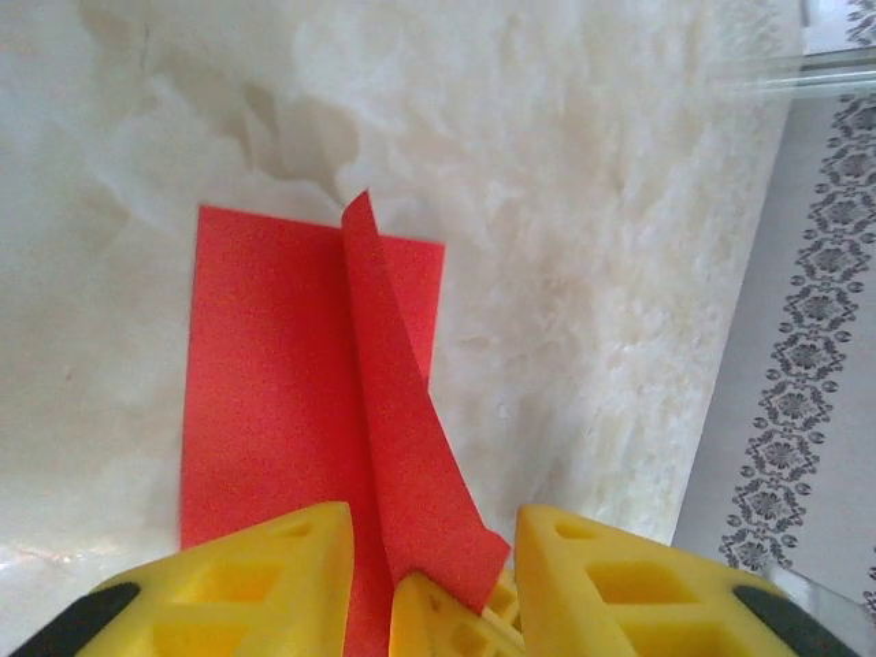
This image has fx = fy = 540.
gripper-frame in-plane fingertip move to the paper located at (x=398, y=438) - left by 10mm; down by 24mm
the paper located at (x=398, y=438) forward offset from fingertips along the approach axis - 58mm
